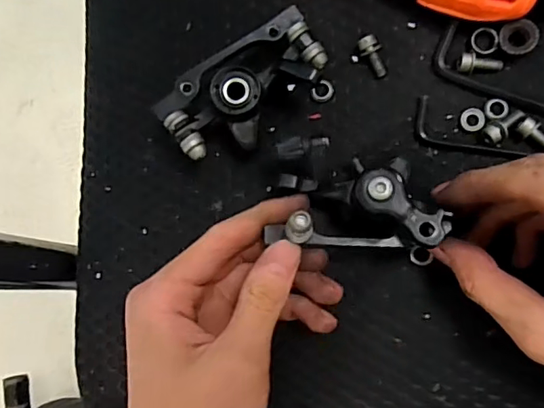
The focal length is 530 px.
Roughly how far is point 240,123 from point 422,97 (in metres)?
0.095

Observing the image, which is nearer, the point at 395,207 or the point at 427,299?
the point at 395,207

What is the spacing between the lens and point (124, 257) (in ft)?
0.968

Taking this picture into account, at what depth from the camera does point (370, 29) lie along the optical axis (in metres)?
0.279

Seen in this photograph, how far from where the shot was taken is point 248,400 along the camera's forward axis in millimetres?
216

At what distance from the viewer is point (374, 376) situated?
0.269 m

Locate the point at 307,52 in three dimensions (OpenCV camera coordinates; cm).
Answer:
(1.8, -7.4, 26.0)

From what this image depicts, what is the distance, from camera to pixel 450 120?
0.274m

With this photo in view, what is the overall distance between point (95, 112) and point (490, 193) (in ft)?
0.710

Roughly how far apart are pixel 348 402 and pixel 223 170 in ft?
0.448

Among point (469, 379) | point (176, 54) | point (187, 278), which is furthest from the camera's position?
point (176, 54)

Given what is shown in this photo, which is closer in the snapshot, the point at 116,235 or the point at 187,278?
the point at 187,278

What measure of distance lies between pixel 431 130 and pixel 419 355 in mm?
114

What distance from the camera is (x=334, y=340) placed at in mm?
273

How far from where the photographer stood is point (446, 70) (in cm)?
27.1

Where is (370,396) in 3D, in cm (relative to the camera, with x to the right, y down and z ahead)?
(5.0, 9.7, 27.0)

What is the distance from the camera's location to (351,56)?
28.1 centimetres

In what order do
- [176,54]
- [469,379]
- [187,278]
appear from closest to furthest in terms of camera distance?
1. [187,278]
2. [469,379]
3. [176,54]

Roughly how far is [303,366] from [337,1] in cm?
19.3

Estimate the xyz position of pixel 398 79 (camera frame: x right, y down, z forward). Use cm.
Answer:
(6.7, -6.5, 27.7)

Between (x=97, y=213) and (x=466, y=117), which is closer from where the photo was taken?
(x=466, y=117)

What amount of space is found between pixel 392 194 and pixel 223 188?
94 millimetres

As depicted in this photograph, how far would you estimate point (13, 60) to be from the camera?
84.5 cm
